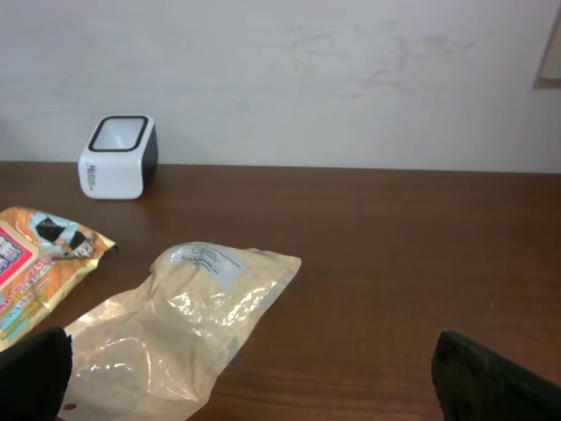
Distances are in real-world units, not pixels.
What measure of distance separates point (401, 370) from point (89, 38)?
585 mm

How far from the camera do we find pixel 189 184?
1.876 ft

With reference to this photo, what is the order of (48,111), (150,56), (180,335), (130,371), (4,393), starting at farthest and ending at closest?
(48,111)
(150,56)
(180,335)
(130,371)
(4,393)

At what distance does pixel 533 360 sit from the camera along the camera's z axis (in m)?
0.31

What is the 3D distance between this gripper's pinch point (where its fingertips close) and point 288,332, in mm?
239

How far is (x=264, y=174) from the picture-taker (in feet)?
1.98

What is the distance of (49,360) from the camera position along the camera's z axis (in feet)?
0.27

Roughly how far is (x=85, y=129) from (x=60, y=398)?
24.39 inches

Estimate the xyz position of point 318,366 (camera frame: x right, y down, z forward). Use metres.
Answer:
(0.029, 0.120, 0.294)

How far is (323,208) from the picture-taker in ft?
1.68

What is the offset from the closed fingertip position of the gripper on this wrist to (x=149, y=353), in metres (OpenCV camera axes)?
(-0.081, 0.062, 0.155)

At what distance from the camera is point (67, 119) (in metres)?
0.60

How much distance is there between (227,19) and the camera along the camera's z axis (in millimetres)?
520

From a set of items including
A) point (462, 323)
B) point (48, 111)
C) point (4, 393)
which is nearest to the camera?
point (4, 393)

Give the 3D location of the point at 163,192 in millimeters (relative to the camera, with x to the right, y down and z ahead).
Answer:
(-174, -27, 547)

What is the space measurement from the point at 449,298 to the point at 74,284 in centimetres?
36.1

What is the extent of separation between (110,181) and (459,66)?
0.51m

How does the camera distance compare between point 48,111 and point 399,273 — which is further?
point 48,111

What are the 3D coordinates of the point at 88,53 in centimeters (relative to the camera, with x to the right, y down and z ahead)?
(-29.1, -23.9, 54.9)

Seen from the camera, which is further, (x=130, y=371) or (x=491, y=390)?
(x=130, y=371)

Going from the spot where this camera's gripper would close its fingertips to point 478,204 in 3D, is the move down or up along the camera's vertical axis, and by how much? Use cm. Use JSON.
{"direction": "up", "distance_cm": 4.3}

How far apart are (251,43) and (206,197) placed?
0.23 m

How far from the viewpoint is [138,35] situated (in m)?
0.53

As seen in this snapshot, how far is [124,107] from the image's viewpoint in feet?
1.93

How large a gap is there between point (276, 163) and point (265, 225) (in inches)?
7.21

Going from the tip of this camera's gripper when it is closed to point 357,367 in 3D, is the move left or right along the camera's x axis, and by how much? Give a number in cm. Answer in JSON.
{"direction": "right", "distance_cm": 6.6}

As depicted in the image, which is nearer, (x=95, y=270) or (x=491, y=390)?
(x=491, y=390)
